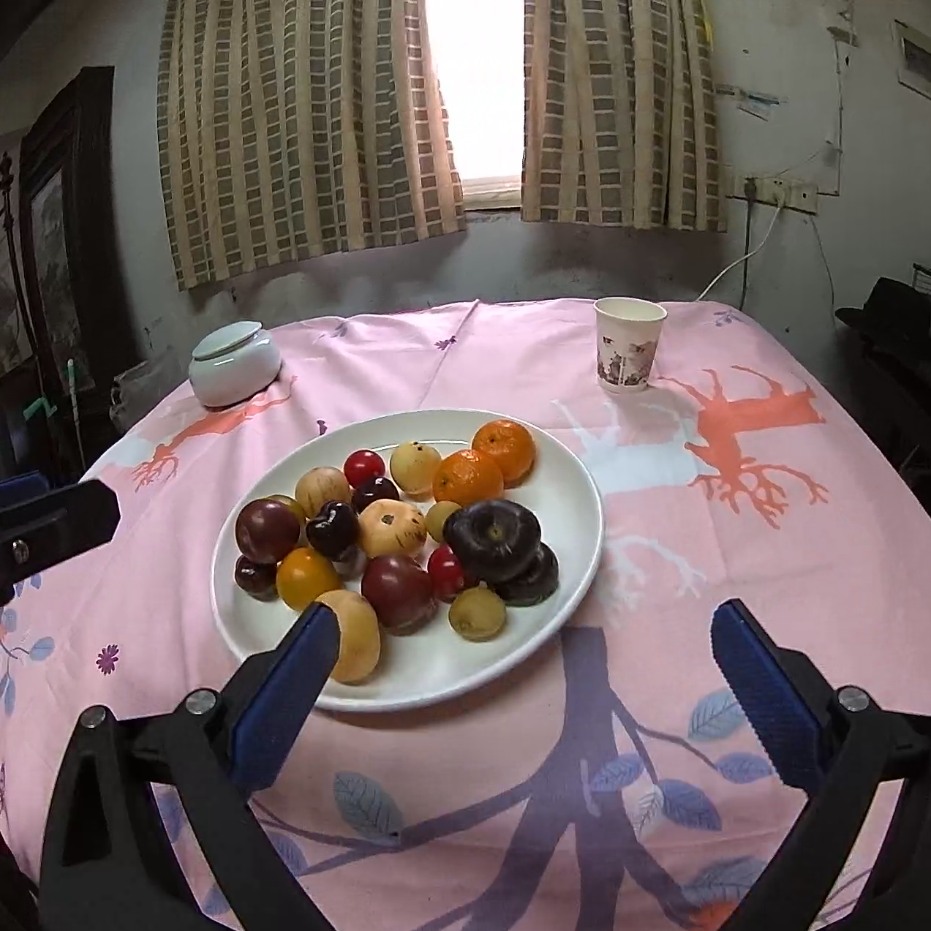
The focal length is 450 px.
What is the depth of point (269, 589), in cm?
24.2
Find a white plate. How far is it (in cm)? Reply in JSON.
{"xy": [426, 668], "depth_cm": 21.4}
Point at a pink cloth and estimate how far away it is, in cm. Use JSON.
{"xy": [739, 483], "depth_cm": 31.0}
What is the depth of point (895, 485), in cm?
28.9
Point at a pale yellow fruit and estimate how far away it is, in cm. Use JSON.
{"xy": [357, 662], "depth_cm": 19.0}
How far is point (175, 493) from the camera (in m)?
0.35
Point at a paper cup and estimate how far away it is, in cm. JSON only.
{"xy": [629, 325], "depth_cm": 38.9}
